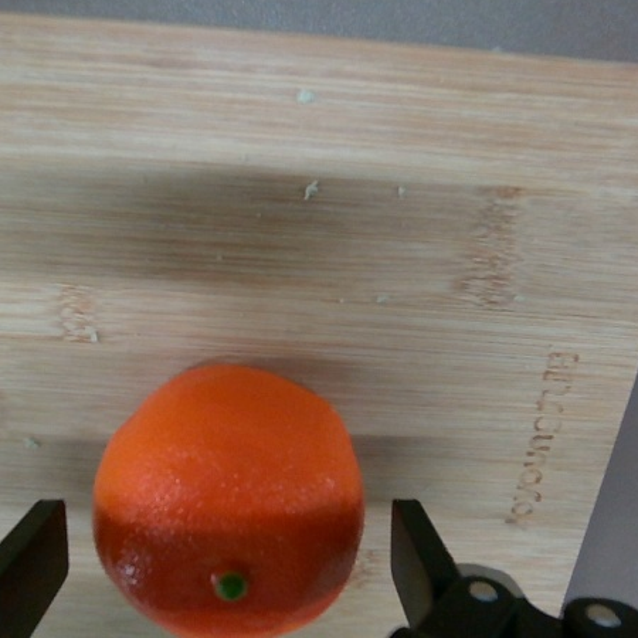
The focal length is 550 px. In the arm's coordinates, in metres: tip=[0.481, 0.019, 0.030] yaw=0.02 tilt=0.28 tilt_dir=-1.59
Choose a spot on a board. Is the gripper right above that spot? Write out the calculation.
Board: at (375, 241)
Where the gripper would land: (230, 511)
Offset right in the picture ≈ 0.044 m
Offset up in the picture ≈ 0.076 m
Picture right, in the arm's axes = (cos(yaw), sin(yaw)) = (cos(0.02), sin(0.02)) = (1.000, 0.020)
Picture up, in the arm's axes = (-sin(yaw), cos(yaw)) = (-0.020, 1.000)
Move = offset right * picture right + offset up * picture up = 0.044 * (1.000, 0.020) + 0.076 * (-0.020, 1.000) = (0.042, 0.077) m
New position = tip + move = (0.481, 0.019) + (0.042, 0.077) = (0.523, 0.096) m
Distance to move = sqrt(0.042^2 + 0.077^2) = 0.088 m
Lined up (within 0.02 m)? 0.088 >= 0.02, so no
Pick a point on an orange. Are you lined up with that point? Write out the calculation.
Orange: at (228, 496)
Where the gripper would land: (230, 511)
Offset right in the picture ≈ 0.003 m
Offset up in the picture ≈ 0.029 m
Picture right, in the arm's axes = (cos(yaw), sin(yaw)) = (cos(0.02), sin(0.02)) = (1.000, 0.020)
Picture up, in the arm's axes = (-sin(yaw), cos(yaw)) = (-0.020, 1.000)
Move = offset right * picture right + offset up * picture up = 0.003 * (1.000, 0.020) + 0.029 * (-0.020, 1.000) = (0.002, 0.029) m
New position = tip + move = (0.481, 0.019) + (0.002, 0.029) = (0.483, 0.048) m
Distance to move = sqrt(0.002^2 + 0.029^2) = 0.029 m
Lined up (within 0.02 m)? 0.029 >= 0.02, so no
